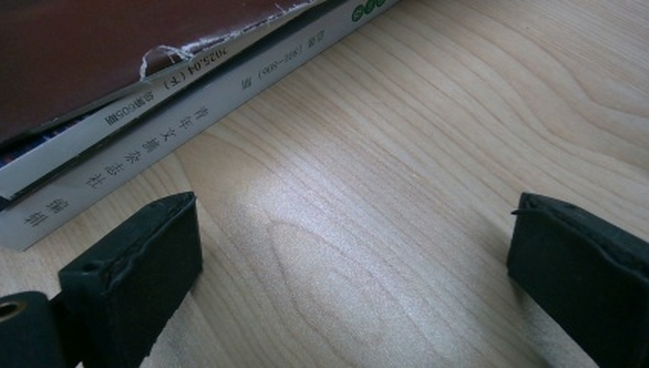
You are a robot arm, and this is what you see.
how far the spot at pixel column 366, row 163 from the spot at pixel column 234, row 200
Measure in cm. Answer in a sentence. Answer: A string stretched from the spot at pixel column 366, row 163 to the spot at pixel column 234, row 200 would measure 4.7cm.
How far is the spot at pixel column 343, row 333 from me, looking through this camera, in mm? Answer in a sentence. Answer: Looking through the camera, the spot at pixel column 343, row 333 is about 93mm away.
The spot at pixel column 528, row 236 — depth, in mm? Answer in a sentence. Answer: The depth of the spot at pixel column 528, row 236 is 78mm.
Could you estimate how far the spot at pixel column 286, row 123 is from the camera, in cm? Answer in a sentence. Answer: The camera sees the spot at pixel column 286, row 123 at a depth of 12.5cm.
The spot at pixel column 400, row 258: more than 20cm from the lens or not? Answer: No
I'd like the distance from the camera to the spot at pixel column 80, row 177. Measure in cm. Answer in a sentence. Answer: Measured from the camera, the spot at pixel column 80, row 177 is 10.5cm away.
